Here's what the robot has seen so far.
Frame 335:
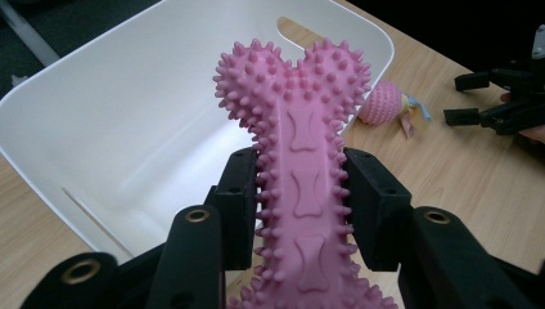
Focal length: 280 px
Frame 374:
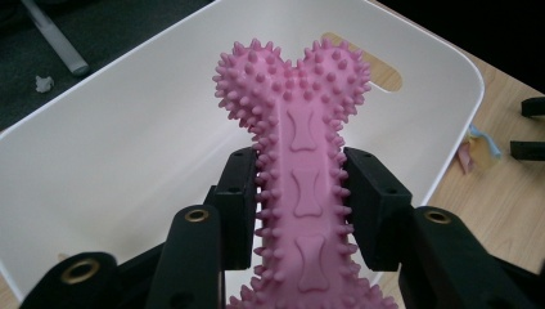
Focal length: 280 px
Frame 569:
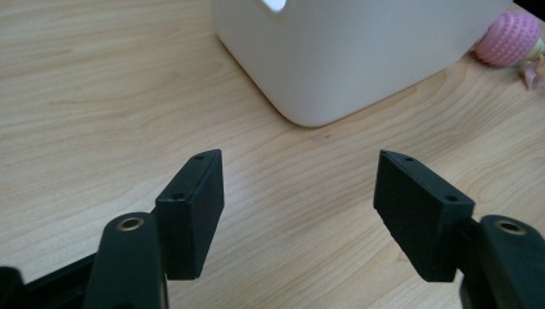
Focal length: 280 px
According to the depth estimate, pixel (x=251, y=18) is 20.1 cm from the camera.
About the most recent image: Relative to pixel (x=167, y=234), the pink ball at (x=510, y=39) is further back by 23.5 cm.
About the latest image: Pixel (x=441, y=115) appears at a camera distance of 27.8 cm.
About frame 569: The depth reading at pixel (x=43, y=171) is 18.2 cm.
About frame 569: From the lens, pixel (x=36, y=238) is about 16.2 cm away.
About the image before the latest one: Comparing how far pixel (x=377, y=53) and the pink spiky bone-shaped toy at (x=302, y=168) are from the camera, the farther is pixel (x=377, y=53).
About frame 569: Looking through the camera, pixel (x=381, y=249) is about 19.4 cm away.
